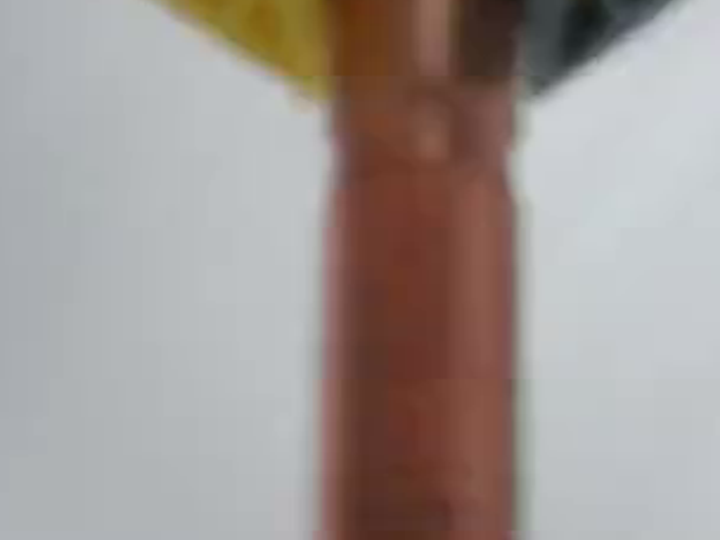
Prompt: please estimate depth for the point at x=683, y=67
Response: 21.7 centimeters

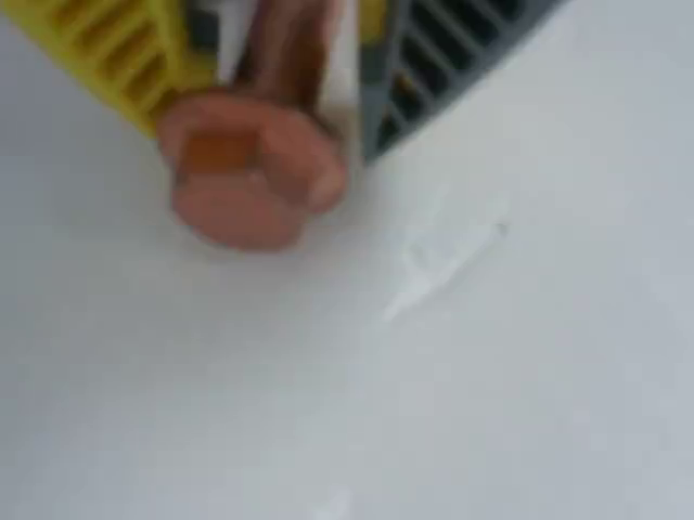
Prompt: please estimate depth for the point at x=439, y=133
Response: 12.7 centimeters

